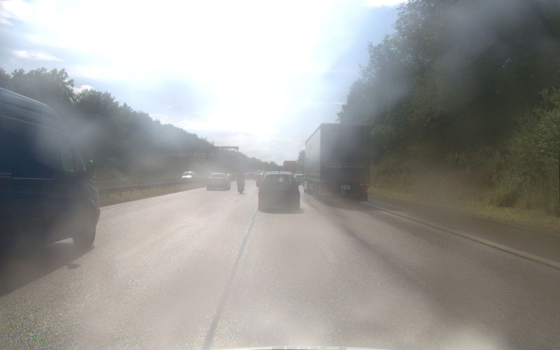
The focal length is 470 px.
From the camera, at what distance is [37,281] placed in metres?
6.79

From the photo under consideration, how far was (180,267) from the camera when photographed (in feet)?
25.2

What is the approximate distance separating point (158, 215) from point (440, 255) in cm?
1087

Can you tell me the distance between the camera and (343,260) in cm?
845

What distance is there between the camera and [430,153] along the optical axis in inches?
1690

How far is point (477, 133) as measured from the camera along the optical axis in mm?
37013

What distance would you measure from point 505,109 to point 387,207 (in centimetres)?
1936

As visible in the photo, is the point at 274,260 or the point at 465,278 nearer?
the point at 465,278

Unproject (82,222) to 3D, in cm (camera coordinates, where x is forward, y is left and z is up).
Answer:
(895, 383, -92)

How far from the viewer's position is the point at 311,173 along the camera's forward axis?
31281 mm

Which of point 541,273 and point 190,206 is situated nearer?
point 541,273

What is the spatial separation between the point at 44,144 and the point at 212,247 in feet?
12.5

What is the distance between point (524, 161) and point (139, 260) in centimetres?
1854

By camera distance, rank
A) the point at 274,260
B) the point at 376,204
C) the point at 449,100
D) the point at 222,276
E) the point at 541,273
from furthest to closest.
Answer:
1. the point at 449,100
2. the point at 376,204
3. the point at 274,260
4. the point at 541,273
5. the point at 222,276

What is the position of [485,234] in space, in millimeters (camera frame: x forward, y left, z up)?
(12485, -5324, -1571)

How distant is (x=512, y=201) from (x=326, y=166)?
884cm

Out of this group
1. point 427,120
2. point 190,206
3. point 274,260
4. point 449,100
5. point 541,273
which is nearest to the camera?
point 541,273

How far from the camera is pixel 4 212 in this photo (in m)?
6.29

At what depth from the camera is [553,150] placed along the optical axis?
19.5 meters

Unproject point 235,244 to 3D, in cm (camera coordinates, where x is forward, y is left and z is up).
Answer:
(1038, 108, -152)

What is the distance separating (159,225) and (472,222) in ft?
33.1

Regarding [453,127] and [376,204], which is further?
[453,127]

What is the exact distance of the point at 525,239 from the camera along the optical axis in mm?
11520
